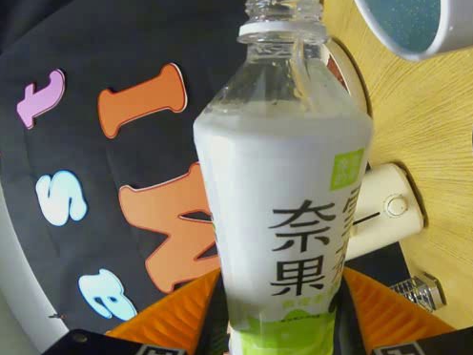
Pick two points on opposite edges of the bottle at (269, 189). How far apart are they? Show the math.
Real span ≈ 4.9 cm
Edge pixels: (208, 200), (361, 174)
Span in pixels = √((361 - 208)² + (200 - 174)²) = 155 px
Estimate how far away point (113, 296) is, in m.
0.75
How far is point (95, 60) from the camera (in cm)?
85.2
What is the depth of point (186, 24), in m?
0.83
